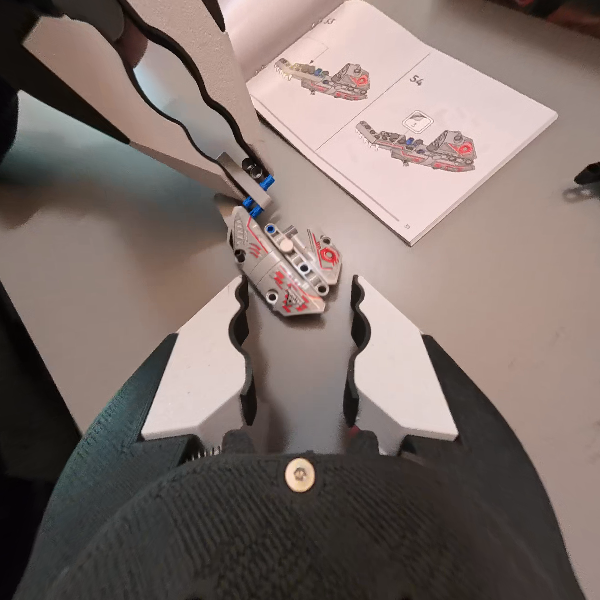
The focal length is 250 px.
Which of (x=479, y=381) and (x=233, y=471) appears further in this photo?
(x=479, y=381)

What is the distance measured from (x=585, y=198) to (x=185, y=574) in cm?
23.2

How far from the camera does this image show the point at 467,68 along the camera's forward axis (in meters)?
0.179

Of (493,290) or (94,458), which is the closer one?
(94,458)

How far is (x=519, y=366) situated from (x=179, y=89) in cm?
32.8

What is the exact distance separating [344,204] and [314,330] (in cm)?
8.8

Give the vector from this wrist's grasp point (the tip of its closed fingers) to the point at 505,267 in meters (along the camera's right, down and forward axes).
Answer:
(0.116, -0.004, -0.010)

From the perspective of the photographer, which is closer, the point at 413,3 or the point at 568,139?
the point at 568,139

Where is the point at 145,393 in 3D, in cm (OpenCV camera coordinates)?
(-4.3, 2.6, 6.9)

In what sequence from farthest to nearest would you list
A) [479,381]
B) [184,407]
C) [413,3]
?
[413,3] → [479,381] → [184,407]

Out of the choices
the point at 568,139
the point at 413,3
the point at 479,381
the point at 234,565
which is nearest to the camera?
the point at 234,565

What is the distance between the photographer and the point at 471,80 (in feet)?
0.577

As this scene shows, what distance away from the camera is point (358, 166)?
0.571 ft

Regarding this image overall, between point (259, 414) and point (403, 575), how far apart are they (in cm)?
11.7

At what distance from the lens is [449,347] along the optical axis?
0.451 feet

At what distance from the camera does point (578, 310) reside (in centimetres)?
13.1

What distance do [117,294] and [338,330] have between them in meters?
0.160

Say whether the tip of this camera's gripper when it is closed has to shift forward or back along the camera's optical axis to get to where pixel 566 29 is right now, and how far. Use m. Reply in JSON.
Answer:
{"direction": "forward", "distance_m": 0.021}

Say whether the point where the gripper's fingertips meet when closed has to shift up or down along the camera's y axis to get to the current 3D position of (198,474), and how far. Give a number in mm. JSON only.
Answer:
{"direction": "down", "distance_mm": 49}

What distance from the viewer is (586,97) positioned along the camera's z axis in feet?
0.522

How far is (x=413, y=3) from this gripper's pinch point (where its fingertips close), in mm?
247

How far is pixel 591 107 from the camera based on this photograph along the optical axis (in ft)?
0.515

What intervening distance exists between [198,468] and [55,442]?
0.636 feet

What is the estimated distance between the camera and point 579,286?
0.134m

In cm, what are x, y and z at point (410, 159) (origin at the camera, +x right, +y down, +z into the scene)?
(7.4, -9.4, 16.9)

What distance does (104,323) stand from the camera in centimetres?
17.8

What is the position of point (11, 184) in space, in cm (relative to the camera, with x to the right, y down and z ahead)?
(-26.6, -10.6, 23.1)
